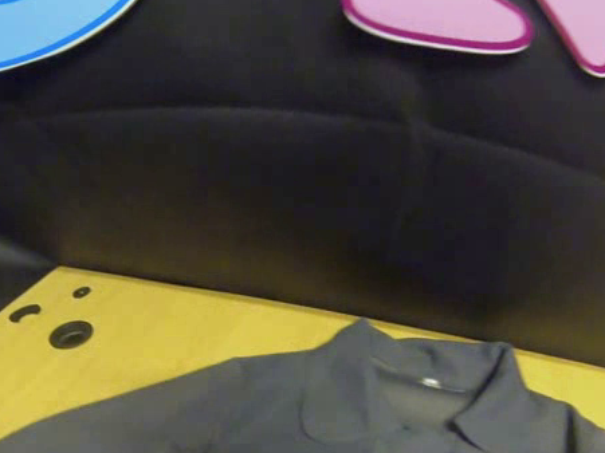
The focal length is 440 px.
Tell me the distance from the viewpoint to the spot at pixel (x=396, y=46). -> About 27 centimetres
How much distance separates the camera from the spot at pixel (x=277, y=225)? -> About 41 centimetres
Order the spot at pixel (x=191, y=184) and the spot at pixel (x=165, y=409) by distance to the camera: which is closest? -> The spot at pixel (x=165, y=409)
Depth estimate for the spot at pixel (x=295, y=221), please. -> About 40 centimetres
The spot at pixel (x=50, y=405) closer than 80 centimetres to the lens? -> Yes
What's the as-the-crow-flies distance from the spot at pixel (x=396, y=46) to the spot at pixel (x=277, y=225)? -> About 22 centimetres
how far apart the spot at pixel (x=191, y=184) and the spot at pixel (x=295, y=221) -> About 10 centimetres
